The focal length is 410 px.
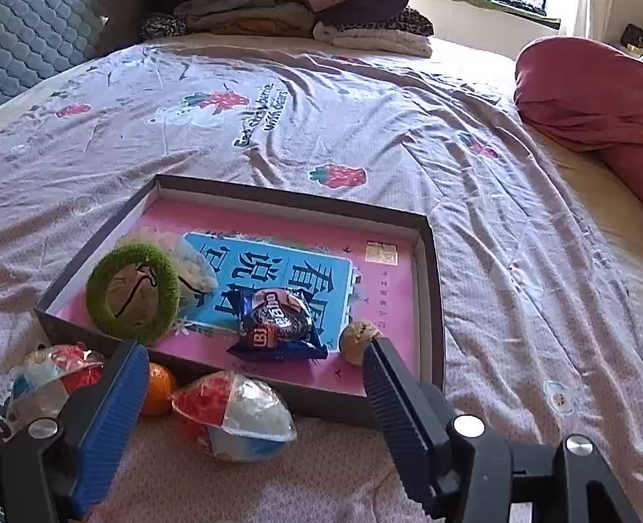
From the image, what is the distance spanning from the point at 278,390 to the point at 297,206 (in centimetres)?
22.7

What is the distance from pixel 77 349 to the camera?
22.0 cm

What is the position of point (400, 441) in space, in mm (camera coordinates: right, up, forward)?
(19, -42, 87)

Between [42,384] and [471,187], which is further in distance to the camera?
[471,187]

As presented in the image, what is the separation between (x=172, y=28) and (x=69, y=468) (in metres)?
1.431

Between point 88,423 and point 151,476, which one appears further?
point 151,476

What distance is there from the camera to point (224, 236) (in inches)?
15.59

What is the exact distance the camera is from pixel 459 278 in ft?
1.279

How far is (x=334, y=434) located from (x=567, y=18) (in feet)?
10.410

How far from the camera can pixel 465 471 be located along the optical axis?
0.231 ft

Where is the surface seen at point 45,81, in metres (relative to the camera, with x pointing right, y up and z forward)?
(-0.644, 0.429, 0.732)

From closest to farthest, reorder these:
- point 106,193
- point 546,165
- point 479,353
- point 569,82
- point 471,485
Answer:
point 471,485 < point 479,353 < point 106,193 < point 546,165 < point 569,82

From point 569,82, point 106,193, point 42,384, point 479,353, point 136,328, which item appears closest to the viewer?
point 42,384

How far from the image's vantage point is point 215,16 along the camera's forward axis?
1150 mm

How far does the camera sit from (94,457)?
0.225 feet

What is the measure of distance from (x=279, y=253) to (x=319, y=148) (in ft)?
0.772

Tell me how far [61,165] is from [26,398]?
0.397 metres

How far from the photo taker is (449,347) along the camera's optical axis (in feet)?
1.045

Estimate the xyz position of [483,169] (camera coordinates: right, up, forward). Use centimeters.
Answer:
(24.4, 13.1, 56.0)

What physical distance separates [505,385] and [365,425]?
0.122m

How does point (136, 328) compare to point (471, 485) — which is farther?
point (136, 328)

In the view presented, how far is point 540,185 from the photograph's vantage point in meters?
0.538

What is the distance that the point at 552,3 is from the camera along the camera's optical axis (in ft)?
8.050
